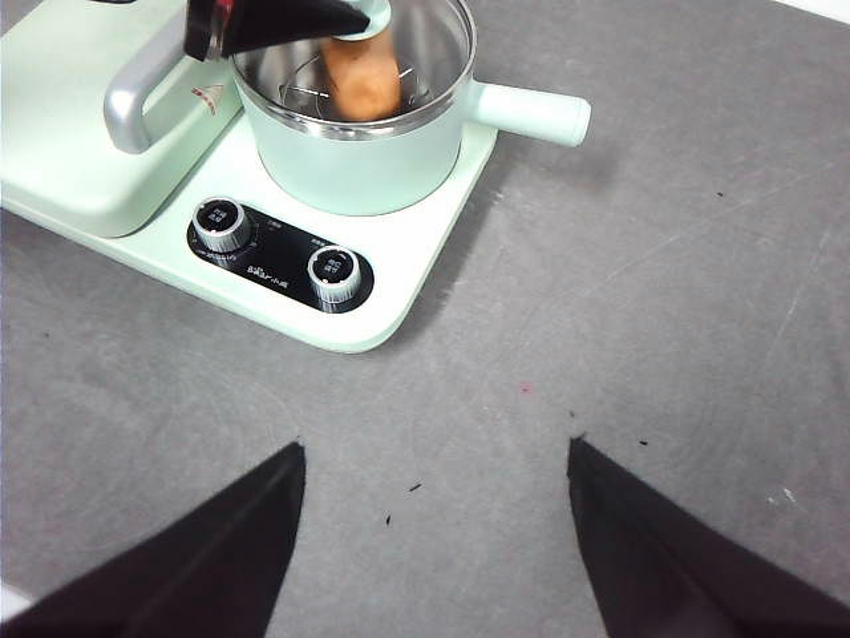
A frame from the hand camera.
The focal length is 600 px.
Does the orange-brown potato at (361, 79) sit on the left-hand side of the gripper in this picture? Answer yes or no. Yes
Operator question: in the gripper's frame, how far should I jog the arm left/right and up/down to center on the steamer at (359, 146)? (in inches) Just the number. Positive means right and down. [-1.8, -1.4]
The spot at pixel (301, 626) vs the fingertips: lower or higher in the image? Lower
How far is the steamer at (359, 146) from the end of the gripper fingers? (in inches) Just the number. 11.0
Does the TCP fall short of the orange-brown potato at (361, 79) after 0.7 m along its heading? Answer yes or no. No
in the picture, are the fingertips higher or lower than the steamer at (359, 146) Lower
